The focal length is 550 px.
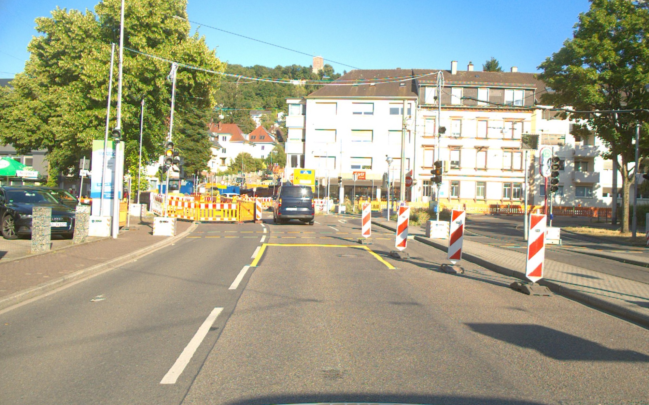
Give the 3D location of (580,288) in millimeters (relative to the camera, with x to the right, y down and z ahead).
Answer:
(4196, 1344, 9006)

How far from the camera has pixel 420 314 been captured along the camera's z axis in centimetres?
723

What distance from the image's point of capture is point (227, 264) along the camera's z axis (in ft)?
39.7

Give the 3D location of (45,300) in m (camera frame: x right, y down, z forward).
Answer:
(-4.07, 1.36, 8.09)

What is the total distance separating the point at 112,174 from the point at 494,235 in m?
16.6

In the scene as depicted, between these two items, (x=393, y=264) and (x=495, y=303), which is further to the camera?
(x=393, y=264)

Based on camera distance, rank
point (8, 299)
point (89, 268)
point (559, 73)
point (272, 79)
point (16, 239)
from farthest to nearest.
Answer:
point (559, 73)
point (272, 79)
point (16, 239)
point (89, 268)
point (8, 299)

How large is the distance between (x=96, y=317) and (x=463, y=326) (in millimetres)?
4561

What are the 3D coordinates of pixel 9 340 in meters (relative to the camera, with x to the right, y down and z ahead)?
(-3.36, 1.40, 5.93)

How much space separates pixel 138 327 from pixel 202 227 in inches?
775

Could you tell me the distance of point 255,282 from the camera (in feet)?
32.1

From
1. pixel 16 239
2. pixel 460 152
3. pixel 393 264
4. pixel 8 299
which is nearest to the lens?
pixel 8 299

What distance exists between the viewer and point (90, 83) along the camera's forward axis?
26.1 meters

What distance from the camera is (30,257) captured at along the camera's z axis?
38.9 ft

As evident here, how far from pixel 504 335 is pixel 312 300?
2.96 metres

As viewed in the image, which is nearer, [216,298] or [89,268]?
[216,298]

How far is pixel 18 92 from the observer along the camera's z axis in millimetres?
47110

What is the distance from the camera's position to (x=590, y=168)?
205 feet

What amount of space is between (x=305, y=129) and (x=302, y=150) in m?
2.45

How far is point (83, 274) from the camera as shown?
411 inches

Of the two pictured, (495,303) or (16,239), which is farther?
(16,239)

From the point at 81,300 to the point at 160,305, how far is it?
1.34 m

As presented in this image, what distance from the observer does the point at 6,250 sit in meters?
13.3
